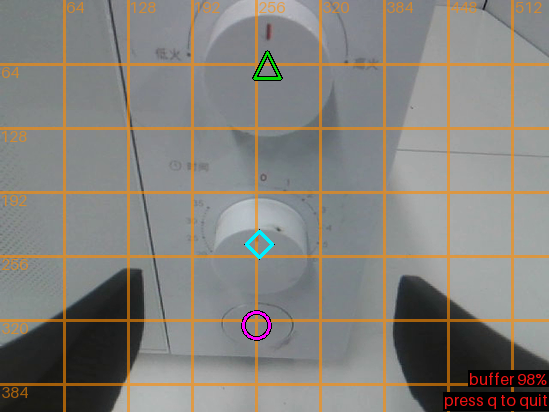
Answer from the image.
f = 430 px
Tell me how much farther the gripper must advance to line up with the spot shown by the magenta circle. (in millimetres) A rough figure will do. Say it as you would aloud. seventy-three millimetres
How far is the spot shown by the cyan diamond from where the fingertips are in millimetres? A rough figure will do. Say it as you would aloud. forty millimetres
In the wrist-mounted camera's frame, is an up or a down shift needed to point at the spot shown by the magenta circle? down
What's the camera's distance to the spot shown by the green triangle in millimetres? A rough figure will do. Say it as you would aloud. one hundred eighteen millimetres
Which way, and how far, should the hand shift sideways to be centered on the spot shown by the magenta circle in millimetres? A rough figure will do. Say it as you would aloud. eight millimetres left
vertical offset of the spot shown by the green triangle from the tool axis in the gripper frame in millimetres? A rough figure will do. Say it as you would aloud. sixty-two millimetres up
